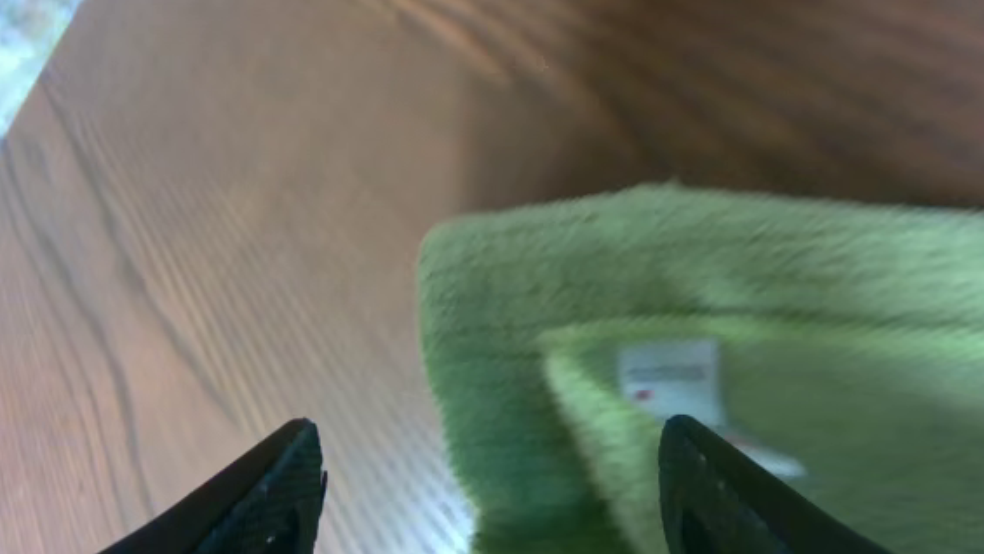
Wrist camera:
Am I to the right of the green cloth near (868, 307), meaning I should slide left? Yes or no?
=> no
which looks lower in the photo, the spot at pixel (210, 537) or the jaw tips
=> the spot at pixel (210, 537)
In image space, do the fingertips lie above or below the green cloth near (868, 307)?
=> below
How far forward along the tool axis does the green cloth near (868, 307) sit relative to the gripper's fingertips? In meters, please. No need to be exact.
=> 0.03m
